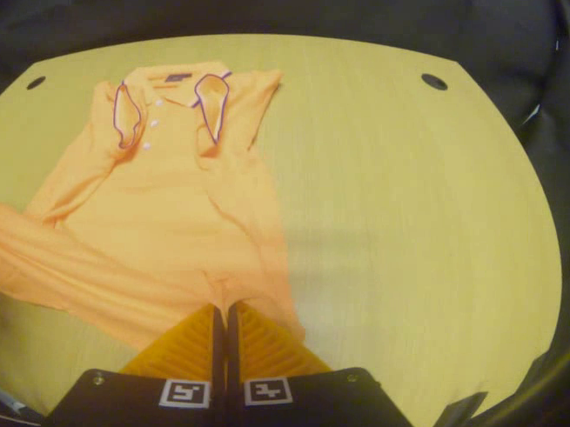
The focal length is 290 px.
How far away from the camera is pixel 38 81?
372 millimetres

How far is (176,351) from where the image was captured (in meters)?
0.095

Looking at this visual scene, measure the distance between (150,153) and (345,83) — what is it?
30.5 centimetres

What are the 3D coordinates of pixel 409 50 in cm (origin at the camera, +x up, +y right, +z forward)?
(38.1, 30.0, 46.9)

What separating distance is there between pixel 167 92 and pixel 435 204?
1.249 feet

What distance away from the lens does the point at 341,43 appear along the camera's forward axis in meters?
0.457

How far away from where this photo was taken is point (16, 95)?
1.142 ft

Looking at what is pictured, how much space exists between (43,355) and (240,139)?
1.055 feet

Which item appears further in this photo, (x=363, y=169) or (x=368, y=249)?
(x=363, y=169)

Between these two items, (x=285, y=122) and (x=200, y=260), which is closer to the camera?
(x=200, y=260)

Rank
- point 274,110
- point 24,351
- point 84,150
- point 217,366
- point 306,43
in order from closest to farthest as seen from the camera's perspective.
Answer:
point 217,366, point 24,351, point 84,150, point 274,110, point 306,43

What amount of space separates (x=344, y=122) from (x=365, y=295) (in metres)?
0.229

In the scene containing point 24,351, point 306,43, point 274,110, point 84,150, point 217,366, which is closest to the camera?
point 217,366

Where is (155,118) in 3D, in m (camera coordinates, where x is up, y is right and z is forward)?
(0.137, -0.161, 0.306)

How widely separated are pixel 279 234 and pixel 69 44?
72.7cm

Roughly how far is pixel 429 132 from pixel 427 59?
29.7 cm

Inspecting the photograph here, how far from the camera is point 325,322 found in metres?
0.207

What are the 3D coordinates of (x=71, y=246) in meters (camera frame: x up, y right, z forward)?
(-0.041, -0.194, 0.202)

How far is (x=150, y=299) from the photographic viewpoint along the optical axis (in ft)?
0.624

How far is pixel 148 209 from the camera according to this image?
0.793ft

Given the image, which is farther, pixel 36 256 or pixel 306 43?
pixel 306 43

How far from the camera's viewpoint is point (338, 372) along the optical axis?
0.080 m

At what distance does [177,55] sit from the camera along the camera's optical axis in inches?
16.07
